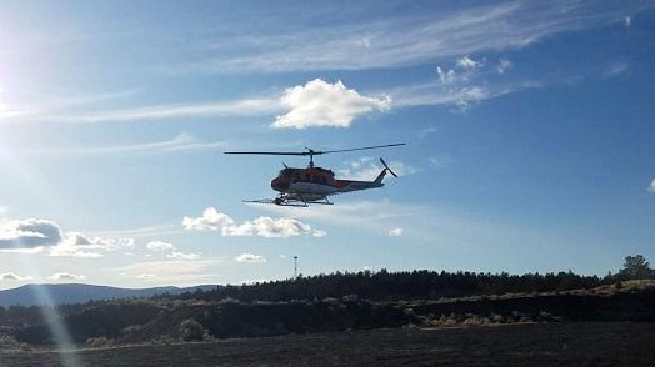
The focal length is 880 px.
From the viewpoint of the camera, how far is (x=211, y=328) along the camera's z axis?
46.7 m

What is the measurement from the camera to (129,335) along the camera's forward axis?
5011 centimetres

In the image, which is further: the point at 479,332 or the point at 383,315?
the point at 383,315

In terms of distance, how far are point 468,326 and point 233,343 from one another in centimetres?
1174

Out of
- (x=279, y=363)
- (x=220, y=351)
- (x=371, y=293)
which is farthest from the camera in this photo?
(x=371, y=293)

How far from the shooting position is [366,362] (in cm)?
2692

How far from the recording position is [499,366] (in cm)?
2492

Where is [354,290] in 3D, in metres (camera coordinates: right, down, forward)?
(2.21, 8.79, 72.20)

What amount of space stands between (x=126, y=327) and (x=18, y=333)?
20.8 ft

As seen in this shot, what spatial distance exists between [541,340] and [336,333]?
11.8m

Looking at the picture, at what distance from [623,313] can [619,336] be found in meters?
15.4

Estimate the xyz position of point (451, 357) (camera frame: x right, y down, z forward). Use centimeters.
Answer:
(390, 547, 2746)

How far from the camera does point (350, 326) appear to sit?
159 feet

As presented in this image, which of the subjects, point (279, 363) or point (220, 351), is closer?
point (279, 363)

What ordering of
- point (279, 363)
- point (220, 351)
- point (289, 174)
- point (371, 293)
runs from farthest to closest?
point (371, 293) > point (289, 174) > point (220, 351) > point (279, 363)

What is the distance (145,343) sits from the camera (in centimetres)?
4196

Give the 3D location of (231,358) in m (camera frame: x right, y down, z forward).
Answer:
(-3.27, 6.01, 30.13)

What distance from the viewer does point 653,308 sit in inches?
1942

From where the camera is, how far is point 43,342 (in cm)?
5156

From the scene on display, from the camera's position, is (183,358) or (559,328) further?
(559,328)

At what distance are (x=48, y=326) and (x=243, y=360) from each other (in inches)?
1172

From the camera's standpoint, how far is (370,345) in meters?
33.1

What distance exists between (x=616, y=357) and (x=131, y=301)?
4095 cm
